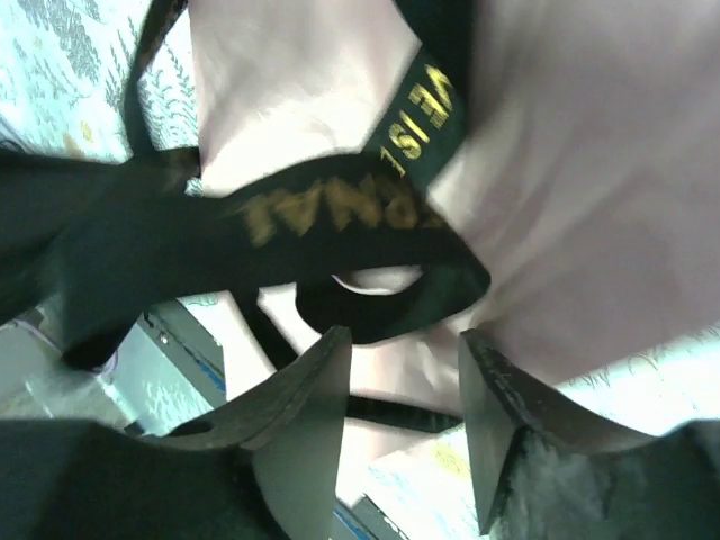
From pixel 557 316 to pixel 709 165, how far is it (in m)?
0.070

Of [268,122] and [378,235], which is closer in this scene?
[378,235]

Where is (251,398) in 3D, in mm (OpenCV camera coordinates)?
(-19, 23, 90)

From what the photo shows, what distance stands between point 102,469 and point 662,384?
0.536 feet

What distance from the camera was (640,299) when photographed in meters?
0.141

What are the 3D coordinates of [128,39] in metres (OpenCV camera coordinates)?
(-0.129, -0.130, 0.287)

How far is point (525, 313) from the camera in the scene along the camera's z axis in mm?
175

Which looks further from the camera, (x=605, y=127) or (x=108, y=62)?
(x=108, y=62)

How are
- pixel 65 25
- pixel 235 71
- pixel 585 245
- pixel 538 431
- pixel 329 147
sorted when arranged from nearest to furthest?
pixel 538 431 → pixel 585 245 → pixel 329 147 → pixel 235 71 → pixel 65 25

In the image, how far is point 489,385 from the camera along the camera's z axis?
92mm

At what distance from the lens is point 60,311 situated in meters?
0.088

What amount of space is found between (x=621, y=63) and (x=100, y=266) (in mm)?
126

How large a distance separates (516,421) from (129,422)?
3.149 feet

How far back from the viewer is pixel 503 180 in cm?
15.7

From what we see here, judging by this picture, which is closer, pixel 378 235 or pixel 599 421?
pixel 599 421

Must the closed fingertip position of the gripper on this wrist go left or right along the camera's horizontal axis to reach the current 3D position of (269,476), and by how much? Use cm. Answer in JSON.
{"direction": "left", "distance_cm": 2.5}

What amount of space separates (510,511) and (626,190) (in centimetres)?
9.8

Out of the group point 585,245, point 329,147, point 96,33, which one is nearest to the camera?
point 585,245

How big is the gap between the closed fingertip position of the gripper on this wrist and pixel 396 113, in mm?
68

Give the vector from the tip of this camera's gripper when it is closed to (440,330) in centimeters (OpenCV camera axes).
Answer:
(2.0, 0.5, 5.1)

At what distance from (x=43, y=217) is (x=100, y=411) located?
3.041ft

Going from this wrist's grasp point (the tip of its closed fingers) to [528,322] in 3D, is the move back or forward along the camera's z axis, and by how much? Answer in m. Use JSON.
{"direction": "forward", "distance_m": 0.028}

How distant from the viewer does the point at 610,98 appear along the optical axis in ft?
0.403

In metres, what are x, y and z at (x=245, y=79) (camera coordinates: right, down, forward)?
(-0.052, -0.087, 0.229)

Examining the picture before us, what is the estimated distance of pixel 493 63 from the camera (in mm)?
141

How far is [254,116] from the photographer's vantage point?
236 mm

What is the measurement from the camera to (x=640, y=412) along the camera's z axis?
15.9 cm
